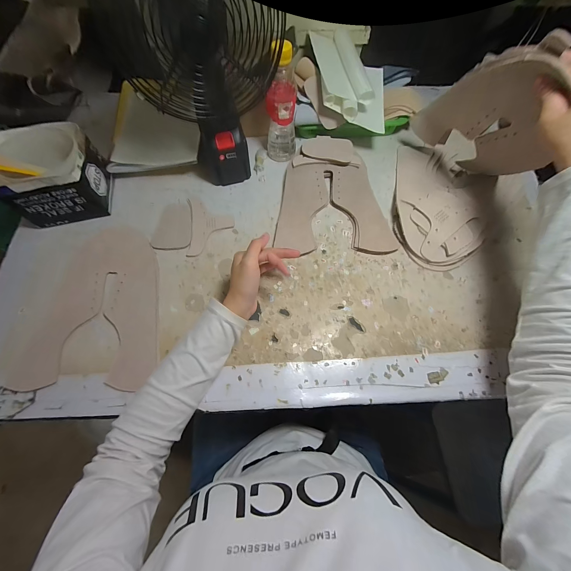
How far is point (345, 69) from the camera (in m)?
0.485
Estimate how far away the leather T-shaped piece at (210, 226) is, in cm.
47.6
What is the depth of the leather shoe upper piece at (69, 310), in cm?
41.3
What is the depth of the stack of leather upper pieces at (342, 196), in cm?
48.8
